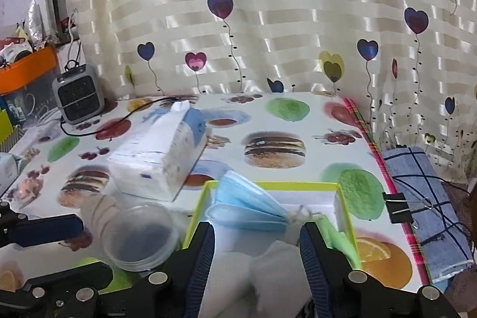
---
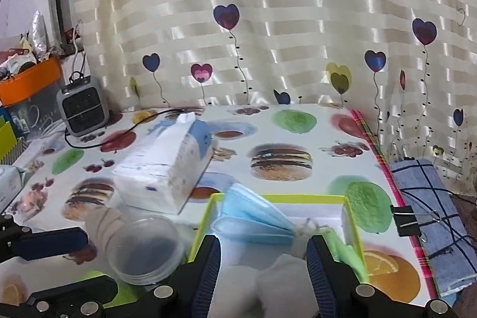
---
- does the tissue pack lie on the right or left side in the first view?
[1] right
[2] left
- [2]
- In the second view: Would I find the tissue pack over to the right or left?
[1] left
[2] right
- [1]
